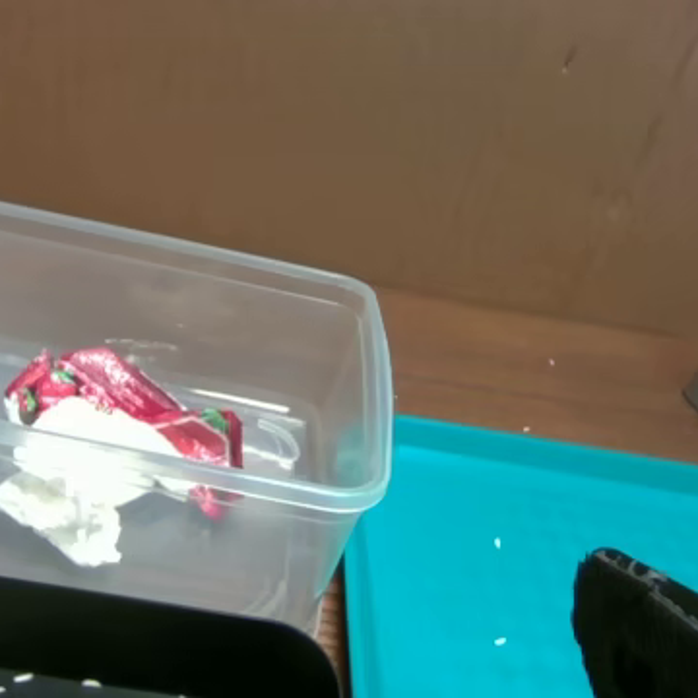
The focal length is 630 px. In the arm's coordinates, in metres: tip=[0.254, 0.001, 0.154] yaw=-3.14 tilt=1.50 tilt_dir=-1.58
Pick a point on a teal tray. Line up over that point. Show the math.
Teal tray: at (505, 503)
Where the gripper would land: below the picture
Gap right in the picture ≈ 0.170 m
Gap up in the picture ≈ 0.214 m
Picture right, in the arm's axes = (cos(yaw), sin(yaw)) = (cos(-3.14), sin(-3.14)) = (-1.000, -0.002)
Picture up, in the arm's axes = (-sin(yaw), cos(yaw)) = (0.002, -1.000)
Move = gap right × picture right + gap up × picture up = 0.170 × (-1.000, -0.002) + 0.214 × (0.002, -1.000) = (-0.170, -0.214) m
Goal = tip + move = (0.254, 0.001) + (-0.170, -0.214) = (0.084, -0.213) m
Distance to move = √((-0.170)² + (-0.214)²) = 0.273 m
Already lined up (within 0.02 m)? 0.273 ≥ 0.02, so no
